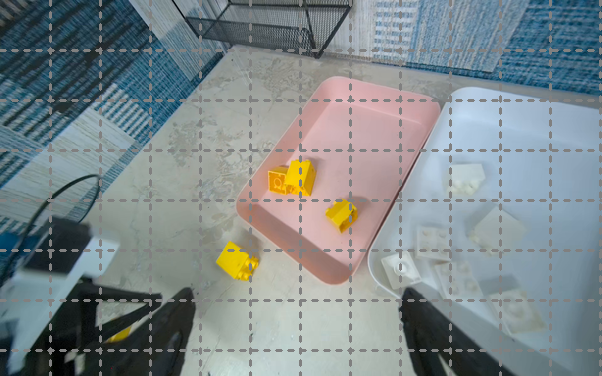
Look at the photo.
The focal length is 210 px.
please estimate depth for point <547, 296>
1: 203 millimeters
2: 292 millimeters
1: 203 millimeters

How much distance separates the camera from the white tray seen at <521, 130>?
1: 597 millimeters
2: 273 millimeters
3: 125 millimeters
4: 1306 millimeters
2: 273 millimeters

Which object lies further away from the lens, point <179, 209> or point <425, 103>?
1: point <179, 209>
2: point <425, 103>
1: point <179, 209>

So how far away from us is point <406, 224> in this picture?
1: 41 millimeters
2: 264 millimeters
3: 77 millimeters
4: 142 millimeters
2: 264 millimeters

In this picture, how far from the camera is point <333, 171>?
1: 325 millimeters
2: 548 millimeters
1: 325 millimeters

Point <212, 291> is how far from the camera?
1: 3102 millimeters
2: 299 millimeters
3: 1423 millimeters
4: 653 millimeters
2: 299 millimeters

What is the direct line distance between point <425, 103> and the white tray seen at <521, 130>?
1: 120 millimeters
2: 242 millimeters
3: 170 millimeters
1: 120 millimeters

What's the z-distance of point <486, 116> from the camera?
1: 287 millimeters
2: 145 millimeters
1: 287 millimeters

